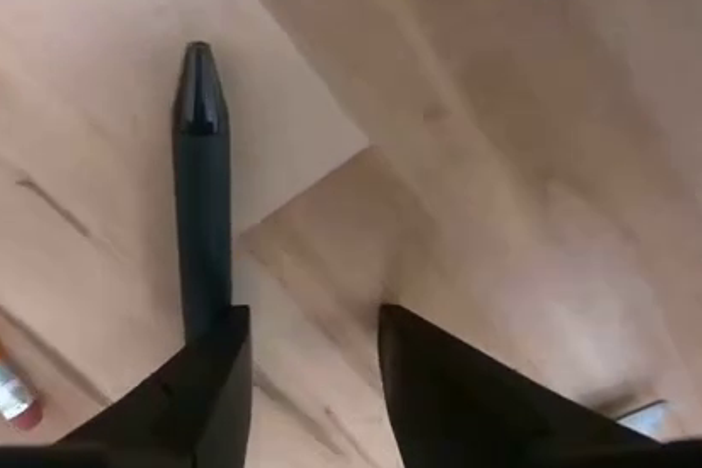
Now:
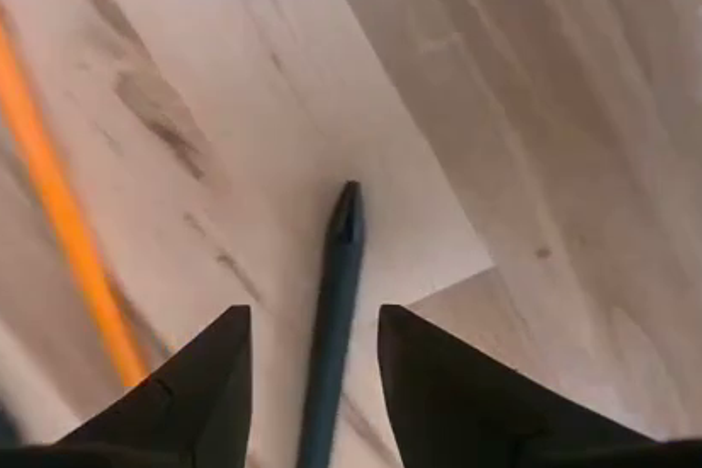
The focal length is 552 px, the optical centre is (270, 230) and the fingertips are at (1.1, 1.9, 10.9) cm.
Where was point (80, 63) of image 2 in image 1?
out of view
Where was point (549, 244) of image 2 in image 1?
[443, 103]
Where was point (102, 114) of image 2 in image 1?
out of view
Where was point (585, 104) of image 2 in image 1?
out of view
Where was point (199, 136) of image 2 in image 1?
out of view
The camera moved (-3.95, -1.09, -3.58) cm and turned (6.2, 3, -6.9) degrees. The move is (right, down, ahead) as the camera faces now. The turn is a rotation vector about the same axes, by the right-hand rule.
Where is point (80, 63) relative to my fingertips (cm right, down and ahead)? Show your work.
Same point in image 1: out of view, so can't triangulate
Depth: about 12.5 cm
Right of the camera = (x - centre x) * depth / focal length = (80 - 270) * 12.5 / 552 = -4.3 cm
Down from the camera = (y - centre y) * depth / focal length = (63 - 230) * 12.5 / 552 = -3.8 cm
From the fingertips = (right, down, depth) - fingertips = (-4.3, -3.8, 12.5) - (1.1, 1.9, 10.9) = (-5.4, -5.7, 1.6) cm
If I closed now, would that point be between the fingertips? no
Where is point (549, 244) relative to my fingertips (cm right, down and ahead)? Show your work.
Same point in image 1: (443, 103)
Lens distortion: small
With the camera's turn undone = (443, 103) rotated by (-6.2, -3, 6.9) degrees = (419, 185)
Shift in x = 419 - 549 = -130 px
Pixels from centre = 419 - 270 = 149 px
Depth = (focal length * move right - pixels from centre * move ahead) / shift = (552 * (-3.95) - 149 * (-3.58)) / (-130) = (-2180.4 - (-533.42)) / (-130) = -1646.98 / (-130) = 12.7 cm
Right of the camera = (x - centre x) * depth / focal length = (549 - 270) * 12.7 / 552 = 6.4 cm
Down from the camera = (y - centre y) * depth / focal length = (244 - 230) * 12.7 / 552 = 0.3 cm
From the fingertips = (right, down, depth) - fingertips = (6.4, 0.3, 12.7) - (1.1, 1.9, 10.9) = (5.3, -1.6, 1.8) cm
If I closed now, would that point be between the fingertips? no
